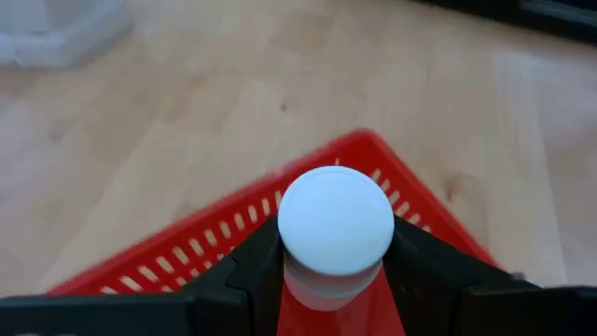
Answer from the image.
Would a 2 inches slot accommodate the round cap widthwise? yes
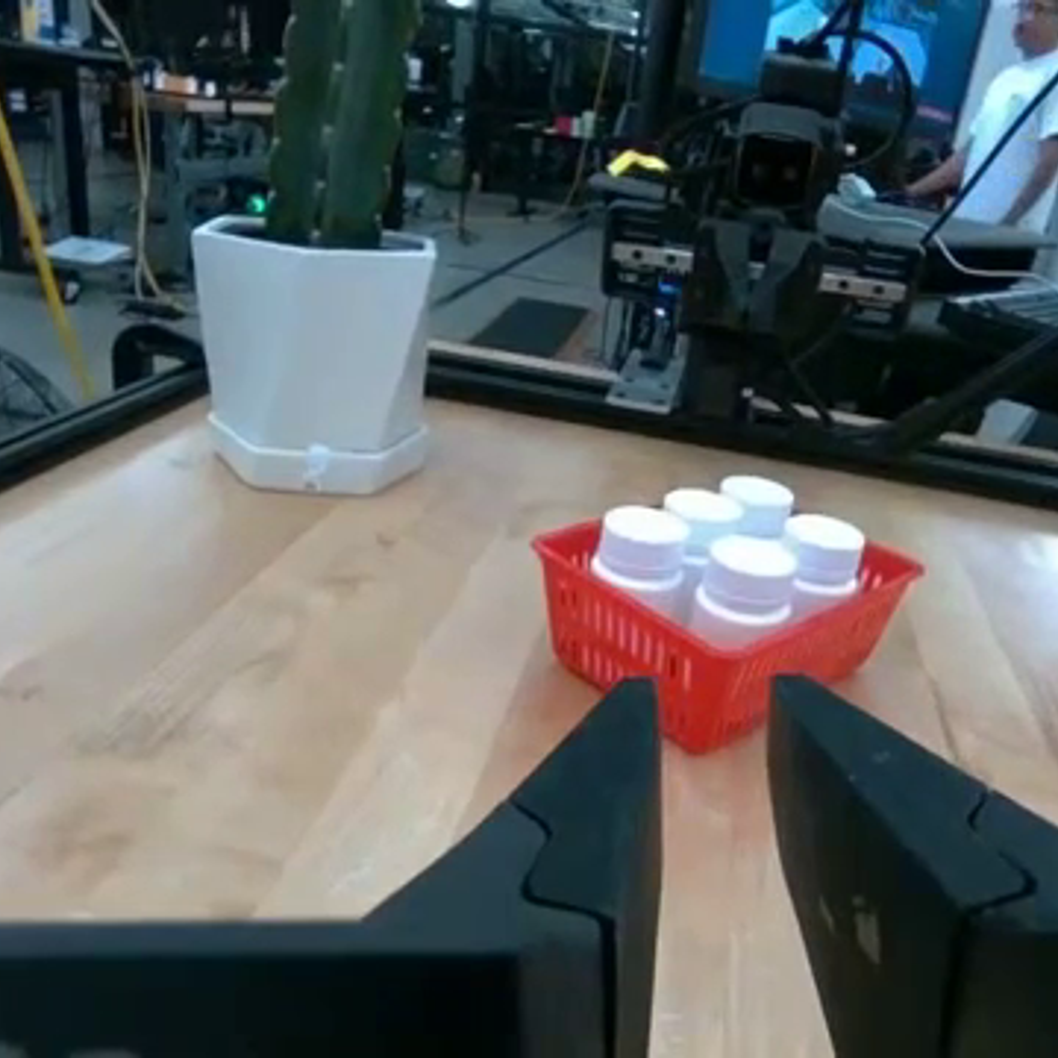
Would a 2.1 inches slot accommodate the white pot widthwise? no
